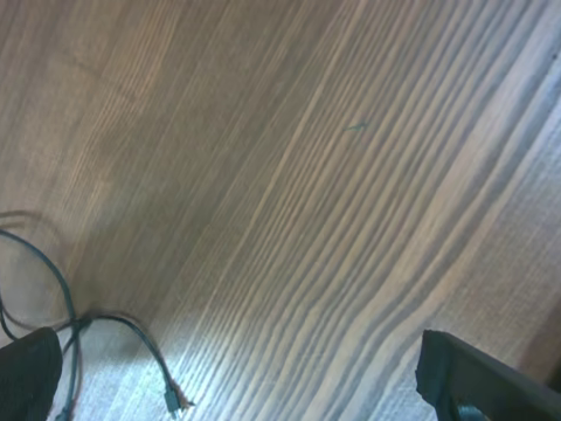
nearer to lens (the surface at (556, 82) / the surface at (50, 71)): surface at (556, 82)
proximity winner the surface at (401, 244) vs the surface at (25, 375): surface at (25, 375)
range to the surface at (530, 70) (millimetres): 254
